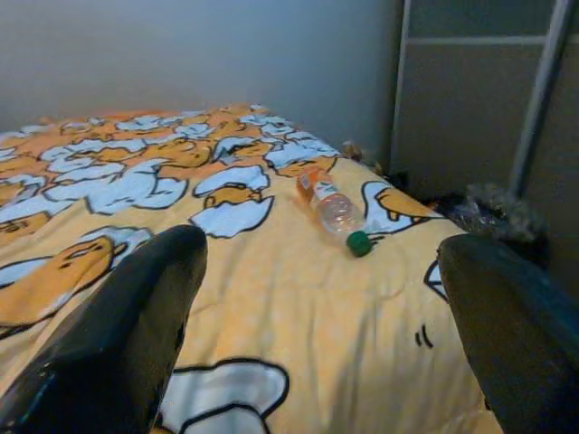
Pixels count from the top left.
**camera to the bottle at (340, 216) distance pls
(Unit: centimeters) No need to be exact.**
51 centimeters.

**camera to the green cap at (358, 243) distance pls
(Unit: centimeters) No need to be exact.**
46 centimeters.

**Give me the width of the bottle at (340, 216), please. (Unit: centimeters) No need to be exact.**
5 centimeters.

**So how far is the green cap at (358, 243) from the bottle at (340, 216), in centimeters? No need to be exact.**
6 centimeters.

